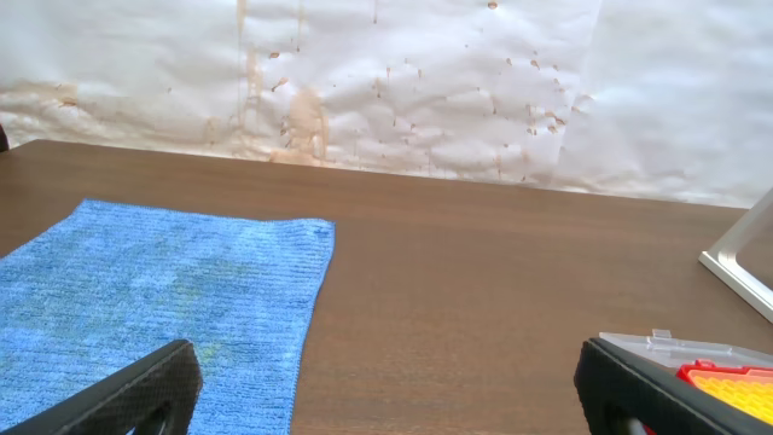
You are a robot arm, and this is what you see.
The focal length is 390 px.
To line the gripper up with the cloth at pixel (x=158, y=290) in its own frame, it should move 0.21m left and 0.14m down.
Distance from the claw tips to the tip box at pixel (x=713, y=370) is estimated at 0.30m.
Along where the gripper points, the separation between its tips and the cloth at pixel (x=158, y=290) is 0.20m.
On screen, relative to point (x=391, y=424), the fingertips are higher.
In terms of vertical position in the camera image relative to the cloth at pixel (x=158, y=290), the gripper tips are further down.
